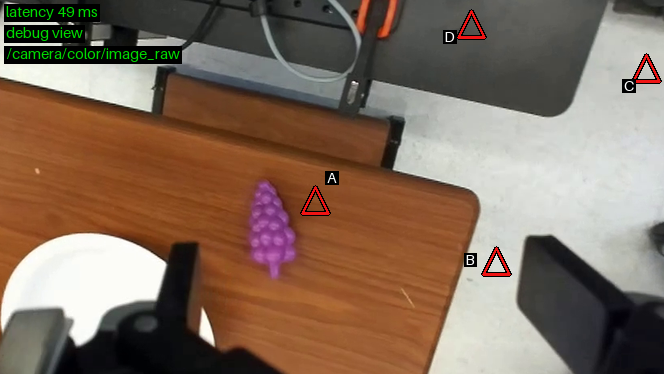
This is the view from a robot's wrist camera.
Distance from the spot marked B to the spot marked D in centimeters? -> about 87.9 cm
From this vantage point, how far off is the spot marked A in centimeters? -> about 51.9 cm
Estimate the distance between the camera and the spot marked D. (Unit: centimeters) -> about 49.9 cm
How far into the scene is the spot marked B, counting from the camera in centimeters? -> about 129.6 cm
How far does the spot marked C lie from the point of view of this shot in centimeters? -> about 115.7 cm
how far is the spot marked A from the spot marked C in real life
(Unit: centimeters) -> about 89.1 cm
